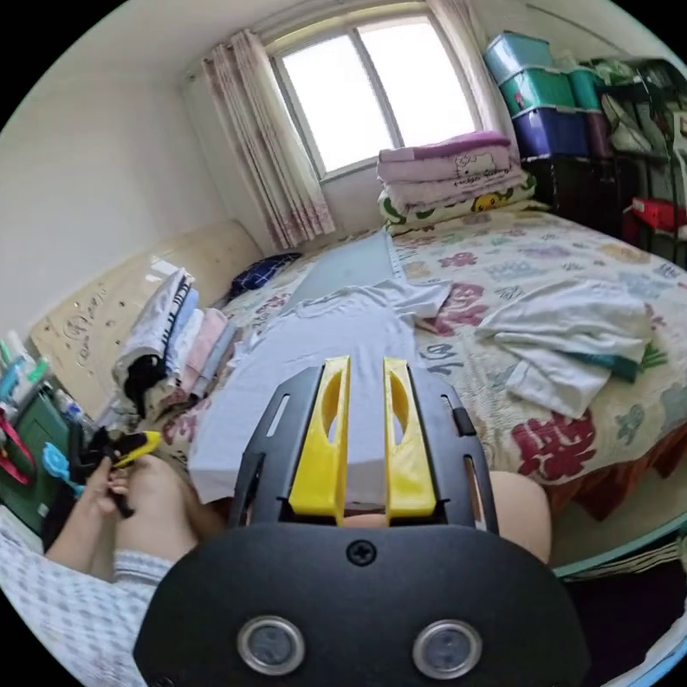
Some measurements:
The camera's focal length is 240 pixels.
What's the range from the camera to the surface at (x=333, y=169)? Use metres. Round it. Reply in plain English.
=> It's 2.6 m away.
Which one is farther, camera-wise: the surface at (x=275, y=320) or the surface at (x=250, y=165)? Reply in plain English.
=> Farther: the surface at (x=250, y=165)
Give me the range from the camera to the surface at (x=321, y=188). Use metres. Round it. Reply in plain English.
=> The camera is 2.5 m from the surface at (x=321, y=188).
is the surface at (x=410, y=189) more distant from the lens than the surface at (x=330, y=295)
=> yes
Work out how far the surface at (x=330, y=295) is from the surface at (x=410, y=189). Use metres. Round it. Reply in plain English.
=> Around 1.2 m.
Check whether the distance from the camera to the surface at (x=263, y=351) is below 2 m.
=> yes
